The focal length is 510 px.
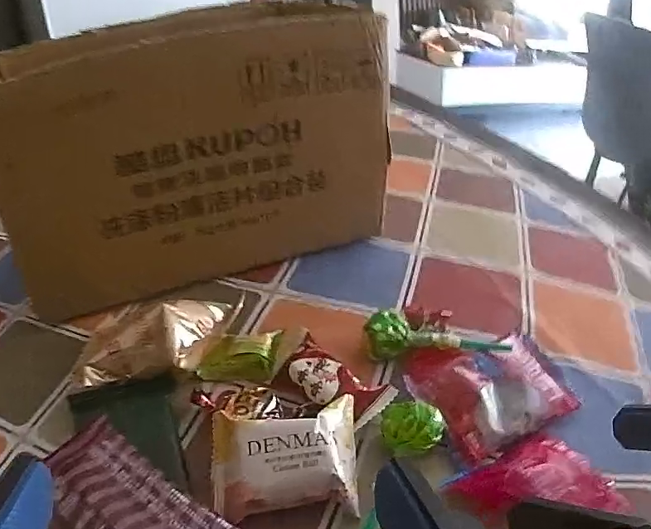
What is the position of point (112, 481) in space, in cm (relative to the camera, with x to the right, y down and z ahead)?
(-8.1, 8.4, 17.2)

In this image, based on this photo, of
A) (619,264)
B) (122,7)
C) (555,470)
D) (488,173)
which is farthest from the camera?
(122,7)

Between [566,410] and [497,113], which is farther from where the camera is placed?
[497,113]

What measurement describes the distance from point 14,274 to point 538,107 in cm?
297.2

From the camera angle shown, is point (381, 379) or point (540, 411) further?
point (381, 379)

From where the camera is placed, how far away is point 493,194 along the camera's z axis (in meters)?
0.418

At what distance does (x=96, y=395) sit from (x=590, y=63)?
60.01 inches

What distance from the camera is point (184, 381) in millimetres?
239

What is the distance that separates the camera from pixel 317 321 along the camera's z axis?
283mm

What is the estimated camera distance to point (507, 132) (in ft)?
8.683

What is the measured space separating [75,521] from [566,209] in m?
0.416

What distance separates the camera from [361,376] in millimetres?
249

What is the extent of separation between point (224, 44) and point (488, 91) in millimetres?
2536

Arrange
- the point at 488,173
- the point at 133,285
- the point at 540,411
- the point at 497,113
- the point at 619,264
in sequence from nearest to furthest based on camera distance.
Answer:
1. the point at 540,411
2. the point at 133,285
3. the point at 619,264
4. the point at 488,173
5. the point at 497,113

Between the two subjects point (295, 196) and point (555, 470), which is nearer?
point (555, 470)

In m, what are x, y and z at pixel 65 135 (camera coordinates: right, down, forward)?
(-0.122, -0.066, 0.219)

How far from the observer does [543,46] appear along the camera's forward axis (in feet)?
9.275

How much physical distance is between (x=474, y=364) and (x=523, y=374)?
2.6cm

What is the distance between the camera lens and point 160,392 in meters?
0.223

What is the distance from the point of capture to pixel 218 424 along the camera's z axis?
0.201 meters

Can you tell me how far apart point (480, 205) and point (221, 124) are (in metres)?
0.231

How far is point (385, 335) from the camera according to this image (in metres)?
0.245

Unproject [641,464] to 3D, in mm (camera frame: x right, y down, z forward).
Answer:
(158, 86, 197)
